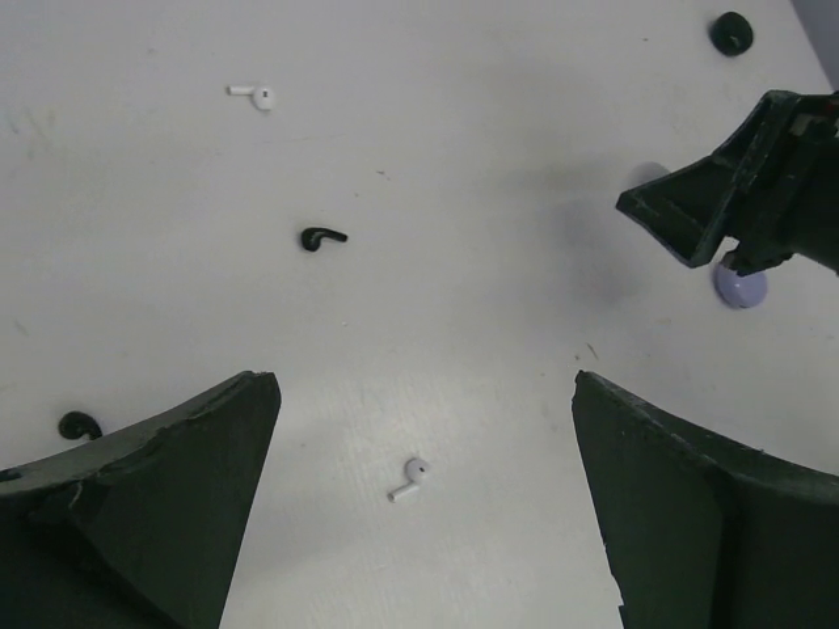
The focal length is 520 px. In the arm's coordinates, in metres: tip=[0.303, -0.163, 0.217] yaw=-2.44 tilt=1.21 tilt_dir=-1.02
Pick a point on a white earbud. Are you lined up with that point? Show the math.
White earbud: at (417, 468)
Spot straight below the gripper: (312, 434)
Offset right in the picture ≈ 0.070 m
Offset up in the picture ≈ -0.020 m
Picture right, in the arm's axes = (cos(yaw), sin(yaw)) = (cos(-2.44), sin(-2.44)) = (-0.764, -0.645)
Picture up, in the arm's axes = (-sin(yaw), cos(yaw)) = (0.645, -0.764)
Move = offset right × picture right + offset up × picture up = 0.070 × (-0.764, -0.645) + (-0.020) × (0.645, -0.764) = (-0.066, -0.030) m
Goal = tip + move = (0.303, -0.163) + (-0.066, -0.030) = (0.237, -0.193) m
Distance to move = √((-0.066)² + (-0.030)²) = 0.072 m
Lined up (within 0.02 m)? 0.072 ≥ 0.02, so no
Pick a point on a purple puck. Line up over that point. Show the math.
Purple puck: at (747, 291)
Spot straight below the gripper: (312, 434)
Offset right in the picture ≈ 0.377 m
Offset up in the picture ≈ 0.136 m
Picture right, in the arm's axes = (cos(yaw), sin(yaw)) = (cos(-2.44), sin(-2.44)) = (-0.764, -0.645)
Picture up, in the arm's axes = (-sin(yaw), cos(yaw)) = (0.645, -0.764)
Move = offset right × picture right + offset up × picture up = 0.377 × (-0.764, -0.645) + 0.136 × (0.645, -0.764) = (-0.200, -0.347) m
Goal = tip + move = (0.303, -0.163) + (-0.200, -0.347) = (0.103, -0.510) m
Distance to move = √((-0.200)² + (-0.347)²) = 0.401 m
Lined up to begin with (within 0.02 m)? 0.401 ≥ 0.02, so no
